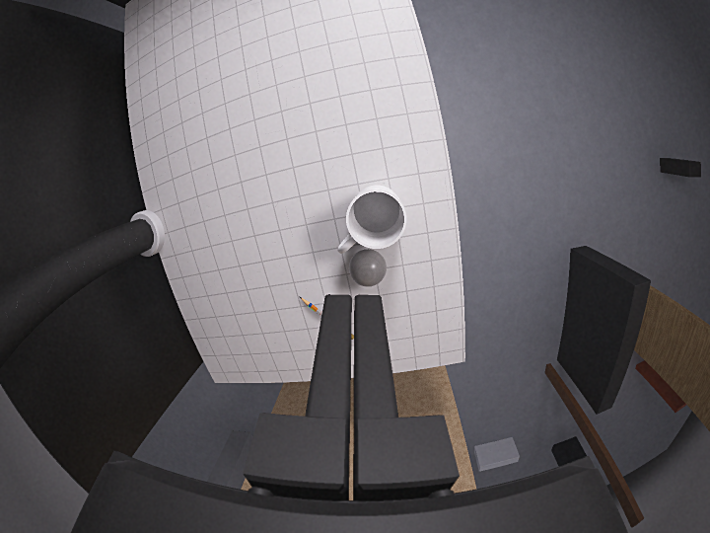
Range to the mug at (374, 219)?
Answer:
0.437 meters
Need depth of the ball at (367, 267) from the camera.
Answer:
0.410 meters
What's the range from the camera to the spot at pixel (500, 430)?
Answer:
1.838 meters
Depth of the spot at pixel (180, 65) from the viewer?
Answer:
0.368 meters
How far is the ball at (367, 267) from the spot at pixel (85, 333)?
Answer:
0.527 meters
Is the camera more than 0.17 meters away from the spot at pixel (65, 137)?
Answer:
yes
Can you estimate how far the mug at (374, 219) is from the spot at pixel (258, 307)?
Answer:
0.261 meters
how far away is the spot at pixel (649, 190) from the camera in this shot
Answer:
1.146 meters
